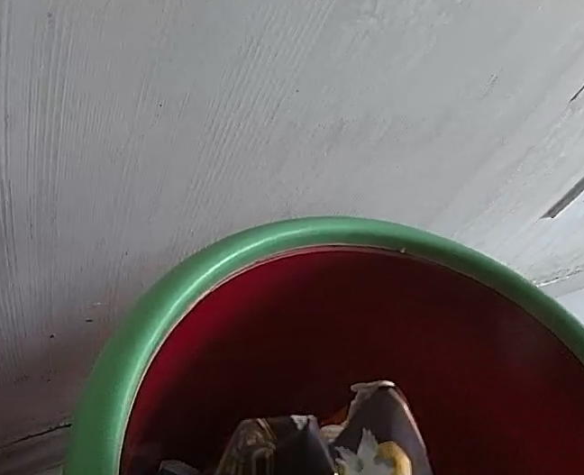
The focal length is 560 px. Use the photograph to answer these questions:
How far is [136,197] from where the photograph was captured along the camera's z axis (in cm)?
29.8

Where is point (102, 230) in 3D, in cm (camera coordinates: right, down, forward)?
(-10.7, -0.7, 30.4)

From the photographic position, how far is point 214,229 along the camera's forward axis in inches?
14.07

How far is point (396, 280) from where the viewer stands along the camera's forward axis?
0.825 ft

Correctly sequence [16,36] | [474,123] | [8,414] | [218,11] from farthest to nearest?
[8,414] → [474,123] → [218,11] → [16,36]

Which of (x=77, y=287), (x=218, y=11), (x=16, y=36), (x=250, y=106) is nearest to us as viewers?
(x=16, y=36)

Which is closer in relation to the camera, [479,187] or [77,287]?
[77,287]

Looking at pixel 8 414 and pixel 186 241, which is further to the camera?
pixel 8 414

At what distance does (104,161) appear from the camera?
0.264 metres

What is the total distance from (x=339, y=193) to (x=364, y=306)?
14.1cm

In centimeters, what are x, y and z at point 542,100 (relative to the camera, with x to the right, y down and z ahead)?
(18.8, -11.3, 39.0)

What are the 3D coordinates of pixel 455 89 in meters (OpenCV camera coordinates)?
(0.102, -0.098, 0.339)

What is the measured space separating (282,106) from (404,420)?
0.211m

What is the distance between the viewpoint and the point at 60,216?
278 mm

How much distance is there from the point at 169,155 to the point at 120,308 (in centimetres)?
14.7

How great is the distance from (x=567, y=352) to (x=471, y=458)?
0.094 metres

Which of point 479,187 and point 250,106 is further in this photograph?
point 479,187

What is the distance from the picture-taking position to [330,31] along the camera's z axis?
0.847 feet

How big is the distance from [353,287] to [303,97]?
108 mm

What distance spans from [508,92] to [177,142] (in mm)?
232

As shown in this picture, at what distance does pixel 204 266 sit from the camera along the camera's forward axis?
0.182m

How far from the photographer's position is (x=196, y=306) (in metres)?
0.185

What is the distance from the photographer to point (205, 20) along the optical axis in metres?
0.222
